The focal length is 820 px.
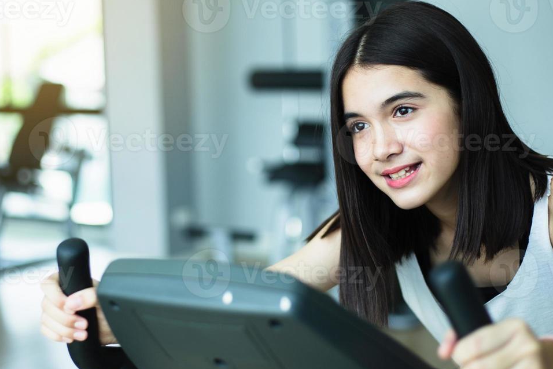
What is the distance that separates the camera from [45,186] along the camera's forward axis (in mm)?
4088

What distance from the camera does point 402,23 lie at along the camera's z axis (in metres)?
1.22

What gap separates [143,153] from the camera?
426 cm

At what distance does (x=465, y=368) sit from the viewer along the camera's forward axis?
0.65 metres

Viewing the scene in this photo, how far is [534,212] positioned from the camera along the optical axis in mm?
1210

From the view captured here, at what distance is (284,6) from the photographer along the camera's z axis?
14.2ft

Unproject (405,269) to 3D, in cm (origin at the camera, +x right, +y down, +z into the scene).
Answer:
(21, 14, 135)

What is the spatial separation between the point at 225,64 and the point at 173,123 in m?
0.46

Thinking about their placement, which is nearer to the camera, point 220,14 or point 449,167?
point 449,167

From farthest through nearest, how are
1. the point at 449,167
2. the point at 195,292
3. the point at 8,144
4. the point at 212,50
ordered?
the point at 212,50 > the point at 8,144 > the point at 449,167 > the point at 195,292

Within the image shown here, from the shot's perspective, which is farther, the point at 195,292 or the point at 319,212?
the point at 319,212

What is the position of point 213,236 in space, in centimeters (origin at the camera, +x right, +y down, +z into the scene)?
(-33, 27, 434)

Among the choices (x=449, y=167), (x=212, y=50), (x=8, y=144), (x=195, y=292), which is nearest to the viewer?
(x=195, y=292)

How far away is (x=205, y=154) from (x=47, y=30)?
1.36 m

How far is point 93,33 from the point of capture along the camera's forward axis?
4066 mm

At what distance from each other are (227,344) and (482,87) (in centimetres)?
66

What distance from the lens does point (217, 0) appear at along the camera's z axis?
453 cm

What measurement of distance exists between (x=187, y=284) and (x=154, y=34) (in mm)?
3631

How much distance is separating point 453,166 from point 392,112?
0.12 m

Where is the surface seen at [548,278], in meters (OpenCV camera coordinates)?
(0.39, 0.13, 1.21)

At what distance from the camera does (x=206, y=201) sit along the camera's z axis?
471cm

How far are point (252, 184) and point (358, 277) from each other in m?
3.35

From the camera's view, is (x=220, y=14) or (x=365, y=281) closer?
(x=365, y=281)
